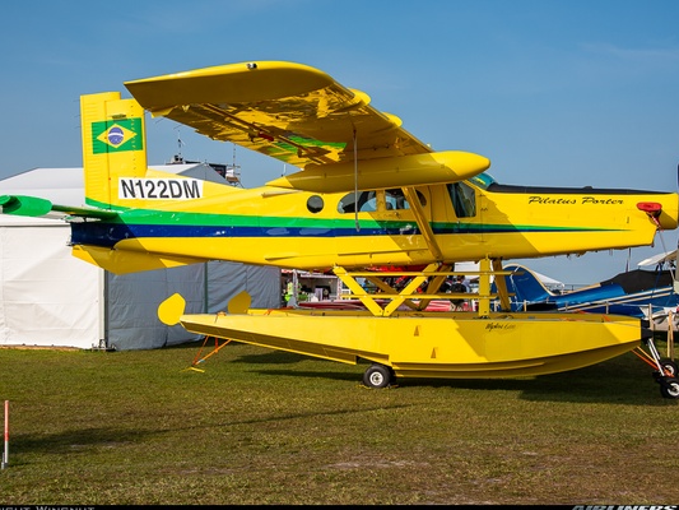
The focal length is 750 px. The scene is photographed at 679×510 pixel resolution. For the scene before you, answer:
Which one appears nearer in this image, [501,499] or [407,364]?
[501,499]

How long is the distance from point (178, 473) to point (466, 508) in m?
2.11

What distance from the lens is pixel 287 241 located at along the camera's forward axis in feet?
37.9

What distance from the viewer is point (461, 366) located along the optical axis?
10131 mm

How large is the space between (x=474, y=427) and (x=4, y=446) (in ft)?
14.2

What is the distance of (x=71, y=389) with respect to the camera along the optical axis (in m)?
10.3

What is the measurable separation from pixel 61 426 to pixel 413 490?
4.19m

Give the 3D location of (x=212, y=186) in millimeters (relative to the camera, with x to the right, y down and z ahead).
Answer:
(-2146, -1149, 12627)

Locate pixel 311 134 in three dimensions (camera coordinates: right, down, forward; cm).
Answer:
(-35, -149, 928)

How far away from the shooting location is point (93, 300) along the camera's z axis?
16.5 m

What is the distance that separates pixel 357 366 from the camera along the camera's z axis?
539 inches

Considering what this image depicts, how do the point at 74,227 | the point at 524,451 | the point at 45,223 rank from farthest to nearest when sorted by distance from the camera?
the point at 45,223 > the point at 74,227 > the point at 524,451

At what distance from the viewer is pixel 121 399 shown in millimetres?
9401

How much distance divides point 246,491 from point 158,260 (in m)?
8.14

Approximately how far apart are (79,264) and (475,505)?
13.9 m

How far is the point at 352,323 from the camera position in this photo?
34.8 feet

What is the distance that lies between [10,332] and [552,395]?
12437 millimetres

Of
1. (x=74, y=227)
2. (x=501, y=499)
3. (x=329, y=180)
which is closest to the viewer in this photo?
(x=501, y=499)

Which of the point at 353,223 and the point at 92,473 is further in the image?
the point at 353,223

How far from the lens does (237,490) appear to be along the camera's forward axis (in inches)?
191

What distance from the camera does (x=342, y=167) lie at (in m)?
9.52

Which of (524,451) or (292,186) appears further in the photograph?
(292,186)

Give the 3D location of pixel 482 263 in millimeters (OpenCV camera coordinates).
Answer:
(2017, 117, 10592)
